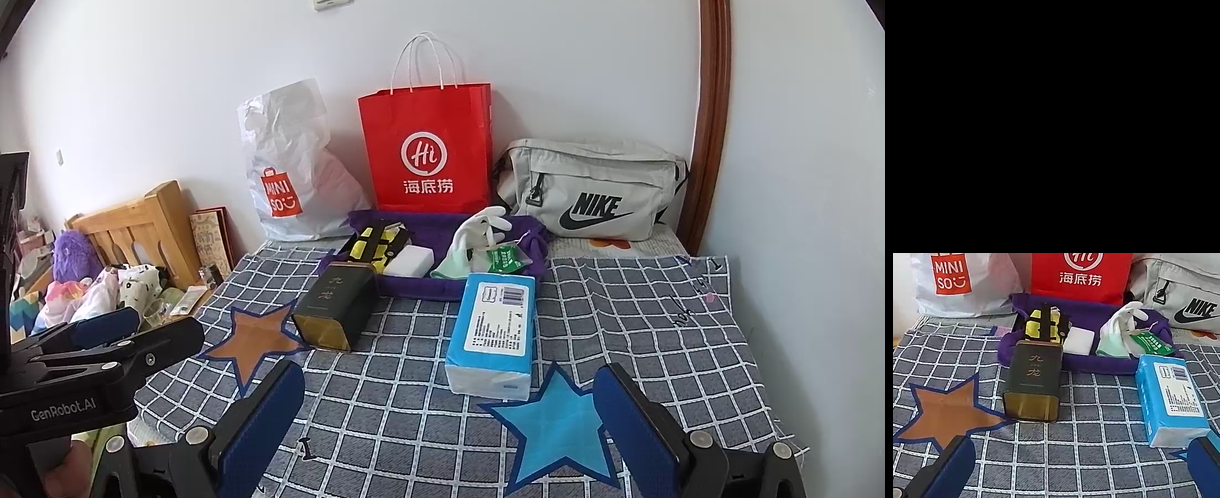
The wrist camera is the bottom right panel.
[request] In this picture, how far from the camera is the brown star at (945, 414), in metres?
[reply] The depth is 0.368 m.
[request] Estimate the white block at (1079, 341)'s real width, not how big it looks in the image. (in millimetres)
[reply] Approximately 51 mm.
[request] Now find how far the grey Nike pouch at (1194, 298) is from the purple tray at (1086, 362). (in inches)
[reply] I'd say 13.9 in.
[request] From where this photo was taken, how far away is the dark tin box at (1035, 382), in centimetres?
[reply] About 36.7 cm.
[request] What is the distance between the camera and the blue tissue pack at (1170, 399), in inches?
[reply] Maybe 15.1 in.
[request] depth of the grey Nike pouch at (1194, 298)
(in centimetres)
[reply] Looks like 61.5 cm.
